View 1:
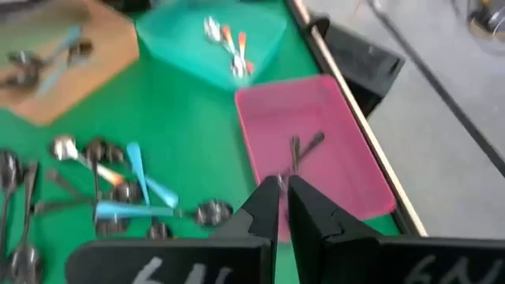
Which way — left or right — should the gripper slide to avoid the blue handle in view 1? Right.
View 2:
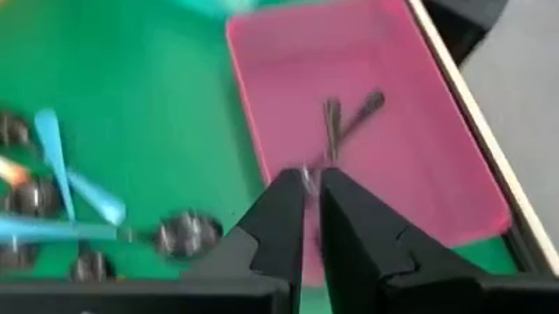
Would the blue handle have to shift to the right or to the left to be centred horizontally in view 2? Right.
